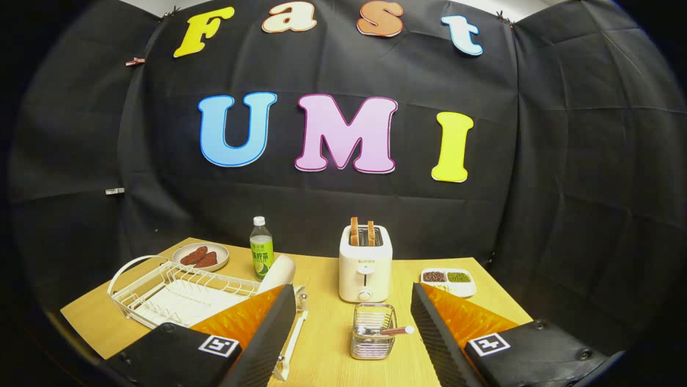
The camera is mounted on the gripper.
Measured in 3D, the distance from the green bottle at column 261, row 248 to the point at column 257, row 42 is 87.4 cm.
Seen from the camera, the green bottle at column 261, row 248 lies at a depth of 56.6 cm.
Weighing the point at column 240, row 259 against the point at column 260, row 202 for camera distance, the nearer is the point at column 240, row 259.
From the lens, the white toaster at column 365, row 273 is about 47.4 cm away.
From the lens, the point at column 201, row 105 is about 75.5 cm away.
